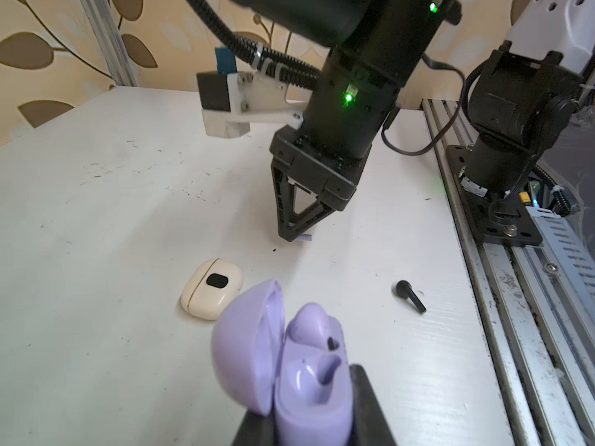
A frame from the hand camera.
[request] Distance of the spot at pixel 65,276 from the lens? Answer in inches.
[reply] 11.0
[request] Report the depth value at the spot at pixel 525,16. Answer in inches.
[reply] 9.5
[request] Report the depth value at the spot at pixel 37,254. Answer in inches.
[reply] 11.9
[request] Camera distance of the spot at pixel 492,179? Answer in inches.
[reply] 12.2
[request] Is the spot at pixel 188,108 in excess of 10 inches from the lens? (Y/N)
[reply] Y.
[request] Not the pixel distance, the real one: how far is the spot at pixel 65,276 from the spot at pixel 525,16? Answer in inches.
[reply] 19.4
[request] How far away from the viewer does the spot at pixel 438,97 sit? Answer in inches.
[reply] 22.6
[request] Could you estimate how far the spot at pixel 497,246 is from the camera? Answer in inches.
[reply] 11.2
